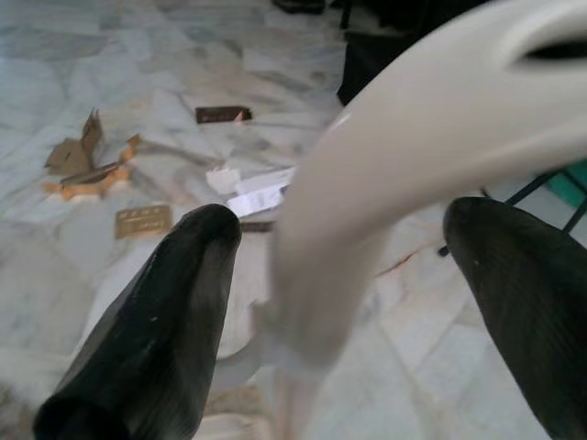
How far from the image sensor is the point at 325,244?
8.0 centimetres

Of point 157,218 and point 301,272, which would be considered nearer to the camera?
point 301,272

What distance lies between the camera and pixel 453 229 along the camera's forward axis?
0.10 meters

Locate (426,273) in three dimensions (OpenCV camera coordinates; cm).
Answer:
(36.3, 14.5, 99.8)

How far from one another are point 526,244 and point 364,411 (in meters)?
0.79

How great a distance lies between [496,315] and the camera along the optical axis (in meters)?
0.08

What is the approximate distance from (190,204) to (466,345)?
798 millimetres

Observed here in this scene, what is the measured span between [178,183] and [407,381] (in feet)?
2.62

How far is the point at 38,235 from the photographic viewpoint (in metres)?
0.92

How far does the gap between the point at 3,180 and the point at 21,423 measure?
0.67 metres

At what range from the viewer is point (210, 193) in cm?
107.1

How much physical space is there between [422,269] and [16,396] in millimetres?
949

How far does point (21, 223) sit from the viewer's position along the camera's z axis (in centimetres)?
93.2

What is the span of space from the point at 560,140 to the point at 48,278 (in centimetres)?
100.8

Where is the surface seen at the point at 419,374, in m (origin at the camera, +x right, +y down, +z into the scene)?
(0.285, 0.345, 0.823)

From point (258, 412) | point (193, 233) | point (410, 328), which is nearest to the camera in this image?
point (193, 233)

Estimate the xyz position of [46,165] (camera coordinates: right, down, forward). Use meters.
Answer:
(-0.720, -0.162, 1.071)

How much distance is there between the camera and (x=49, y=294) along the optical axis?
2.719ft

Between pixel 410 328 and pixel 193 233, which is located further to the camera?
pixel 410 328

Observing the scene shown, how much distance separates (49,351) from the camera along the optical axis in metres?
0.76

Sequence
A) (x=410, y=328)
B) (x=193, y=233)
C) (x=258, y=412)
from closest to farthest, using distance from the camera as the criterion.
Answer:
(x=193, y=233)
(x=258, y=412)
(x=410, y=328)

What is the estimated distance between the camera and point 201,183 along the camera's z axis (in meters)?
1.09
